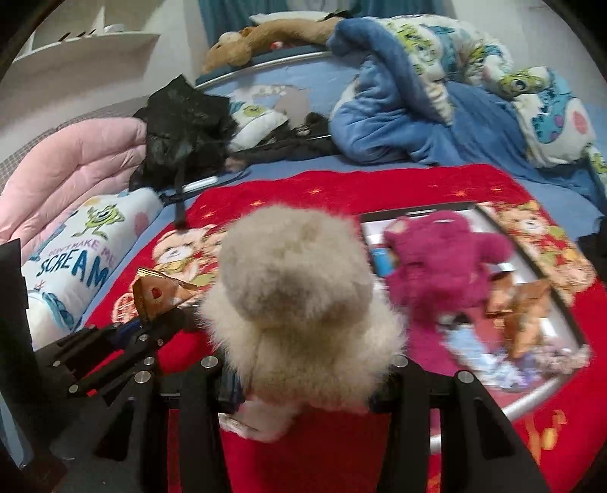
1. What's the camera depth reading for the point at column 496, row 274, in cm? Roughly is fine. Tell me briefly.
It's 19 centimetres away.
2. please estimate depth for the point at column 494, row 259
(in cm) Roughly is fine. Tell me briefly.
18 centimetres or so.
3. distance camera the point at column 142, row 236
(in cm) Roughly is fine. Tell me briefly.
It's about 52 centimetres away.
